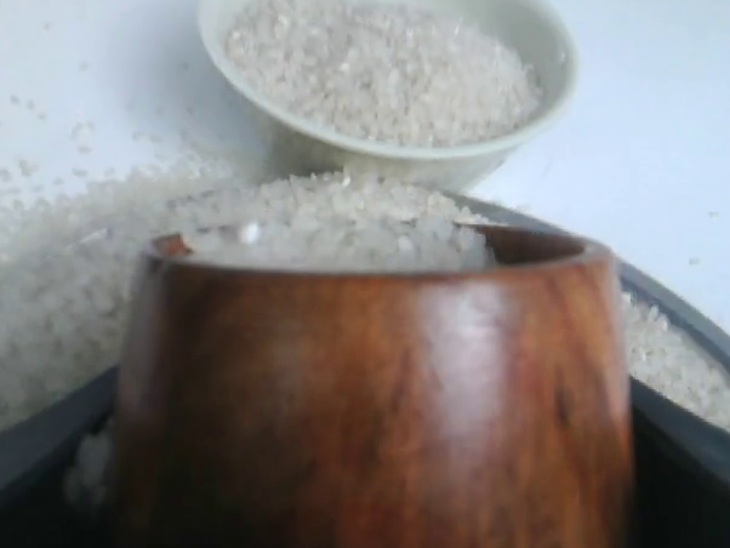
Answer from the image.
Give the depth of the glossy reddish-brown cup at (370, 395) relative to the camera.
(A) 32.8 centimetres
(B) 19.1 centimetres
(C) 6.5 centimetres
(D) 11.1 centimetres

C

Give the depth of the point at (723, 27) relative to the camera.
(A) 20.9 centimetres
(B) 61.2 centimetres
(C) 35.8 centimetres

C

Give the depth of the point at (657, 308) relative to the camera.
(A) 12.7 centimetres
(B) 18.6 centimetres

B

